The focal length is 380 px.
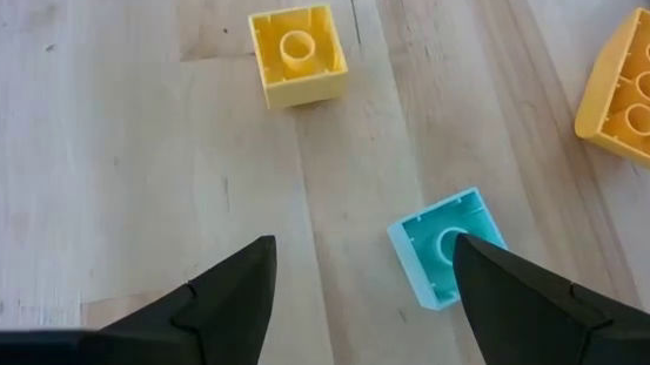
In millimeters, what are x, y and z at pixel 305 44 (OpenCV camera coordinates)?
(-8, -53, 146)

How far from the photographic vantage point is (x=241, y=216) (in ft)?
0.486

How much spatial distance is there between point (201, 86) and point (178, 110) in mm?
14

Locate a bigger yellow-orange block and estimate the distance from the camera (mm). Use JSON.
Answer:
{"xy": [643, 86], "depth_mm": 148}

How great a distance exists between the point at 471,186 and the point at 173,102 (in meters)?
0.128

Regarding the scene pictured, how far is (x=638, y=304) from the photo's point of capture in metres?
0.147

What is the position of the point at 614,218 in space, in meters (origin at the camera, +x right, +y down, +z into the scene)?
(0.121, 0.015, 0.155)

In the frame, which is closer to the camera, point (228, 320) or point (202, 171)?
point (228, 320)

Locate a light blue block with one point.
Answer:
[448,248]

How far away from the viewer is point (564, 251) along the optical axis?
0.151m

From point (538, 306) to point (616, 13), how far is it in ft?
0.608

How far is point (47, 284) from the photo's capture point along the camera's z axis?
0.455 ft

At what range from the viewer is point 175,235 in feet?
0.476

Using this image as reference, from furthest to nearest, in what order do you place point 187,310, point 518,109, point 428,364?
point 518,109
point 428,364
point 187,310

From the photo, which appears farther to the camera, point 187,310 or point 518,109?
point 518,109

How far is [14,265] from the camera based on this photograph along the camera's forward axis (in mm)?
140

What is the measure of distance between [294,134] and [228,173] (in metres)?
0.031

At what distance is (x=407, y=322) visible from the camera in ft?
0.464

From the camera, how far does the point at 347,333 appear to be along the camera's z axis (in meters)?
0.140
